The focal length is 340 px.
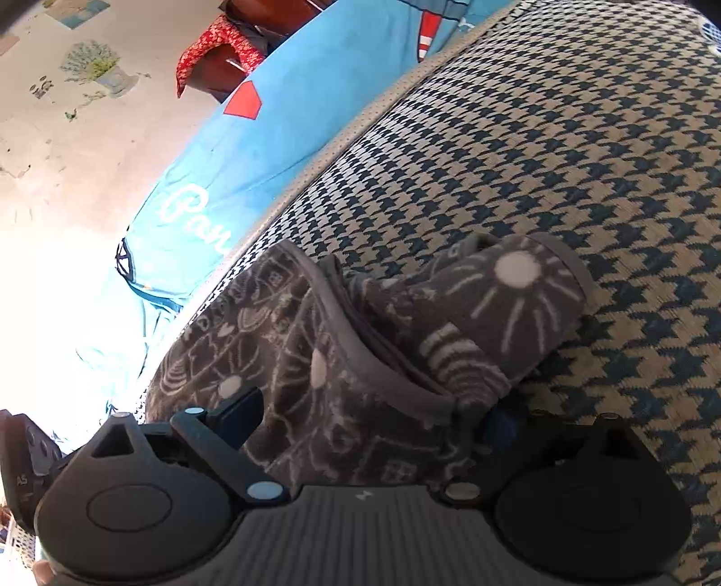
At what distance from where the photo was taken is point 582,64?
0.599 feet

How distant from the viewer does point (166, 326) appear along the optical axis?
20.15 inches

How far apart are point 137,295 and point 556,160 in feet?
1.980

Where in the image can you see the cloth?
[361,360]

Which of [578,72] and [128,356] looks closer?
[578,72]

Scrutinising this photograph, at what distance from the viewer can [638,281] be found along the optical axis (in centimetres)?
11.3

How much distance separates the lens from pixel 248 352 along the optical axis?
0.176 m

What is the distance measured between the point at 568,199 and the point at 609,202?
0.087 feet

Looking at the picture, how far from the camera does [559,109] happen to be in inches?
7.26

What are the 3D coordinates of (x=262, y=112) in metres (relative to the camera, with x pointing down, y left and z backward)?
(-0.272, 0.138, -0.385)

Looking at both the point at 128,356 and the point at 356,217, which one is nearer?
the point at 356,217

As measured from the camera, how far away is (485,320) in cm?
10.4

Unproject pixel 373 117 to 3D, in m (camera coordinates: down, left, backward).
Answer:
(-0.246, -0.014, -0.376)

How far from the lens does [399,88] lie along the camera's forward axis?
1.207 feet

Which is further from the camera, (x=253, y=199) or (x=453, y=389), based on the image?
(x=253, y=199)

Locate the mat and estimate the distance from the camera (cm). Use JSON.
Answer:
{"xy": [585, 157], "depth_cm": 15.7}

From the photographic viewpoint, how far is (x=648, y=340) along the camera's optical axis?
10.1cm

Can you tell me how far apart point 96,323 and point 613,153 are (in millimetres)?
775

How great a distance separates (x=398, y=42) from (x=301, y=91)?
0.504 ft
